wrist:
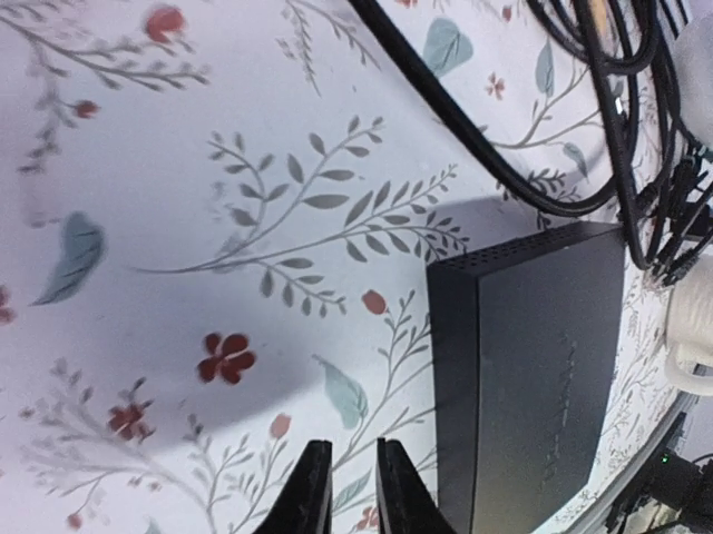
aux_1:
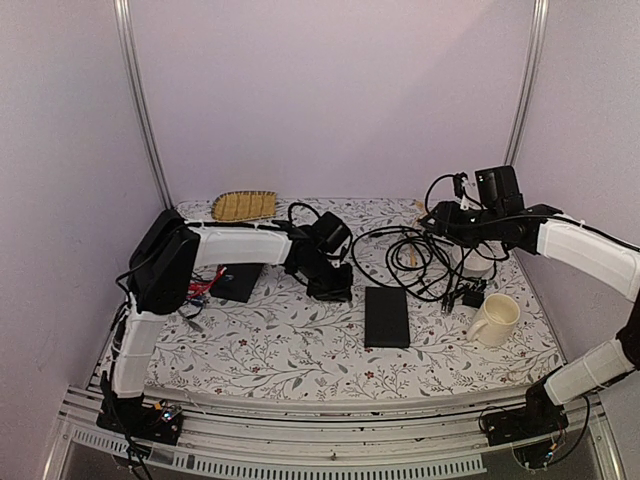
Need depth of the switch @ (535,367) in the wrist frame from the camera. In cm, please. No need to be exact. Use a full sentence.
The switch @ (535,367) in the wrist frame has a depth from the camera of 12 cm.
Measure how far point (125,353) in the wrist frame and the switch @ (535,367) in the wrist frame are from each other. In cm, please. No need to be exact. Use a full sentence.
In the real scene, point (125,353) in the wrist frame and the switch @ (535,367) in the wrist frame are separated by 13 cm, point to point.
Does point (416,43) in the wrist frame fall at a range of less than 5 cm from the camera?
Nope.
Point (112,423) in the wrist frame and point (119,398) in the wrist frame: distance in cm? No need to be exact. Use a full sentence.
The distance of point (112,423) in the wrist frame from point (119,398) in the wrist frame is about 1 cm.
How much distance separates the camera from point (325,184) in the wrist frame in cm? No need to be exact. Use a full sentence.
The z-distance from the camera to point (325,184) in the wrist frame is 11 cm.
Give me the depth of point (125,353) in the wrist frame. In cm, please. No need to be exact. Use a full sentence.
Along the camera's viewing axis, point (125,353) in the wrist frame is 9 cm out.
